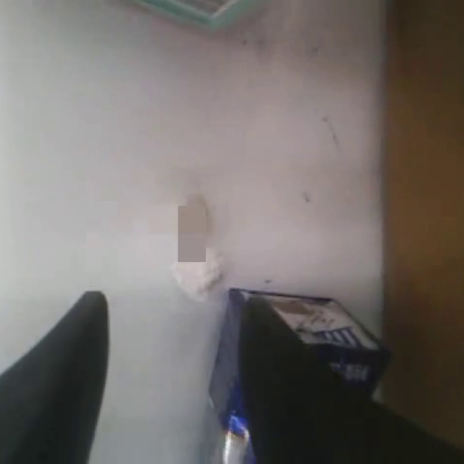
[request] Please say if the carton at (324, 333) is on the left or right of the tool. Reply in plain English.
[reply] With respect to the fingers, the carton at (324, 333) is located on the right.
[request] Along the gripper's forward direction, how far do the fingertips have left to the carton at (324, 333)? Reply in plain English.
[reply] The approach-axis offset between the TCP and the carton at (324, 333) is 3.3 cm.
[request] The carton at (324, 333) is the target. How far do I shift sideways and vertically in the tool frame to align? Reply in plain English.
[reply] To line the gripper up with the carton at (324, 333) in its own frame, it should move 4.9 cm right and 2.2 cm down.
